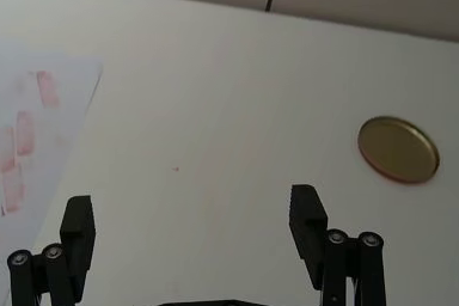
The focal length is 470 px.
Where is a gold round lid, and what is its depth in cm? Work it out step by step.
Pixel: (393, 146)
Edges: (368, 120), (427, 179)
Apparent span = sqrt((427 - 368)^2 + (179 - 120)^2) = 83 px
True span ≈ 6.4 cm
Distance = focal length * true span / apparent span = 470 * 6.4 / 83 = 36.2 cm
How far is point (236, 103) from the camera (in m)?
0.406
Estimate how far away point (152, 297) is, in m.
0.294
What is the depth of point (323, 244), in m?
0.147
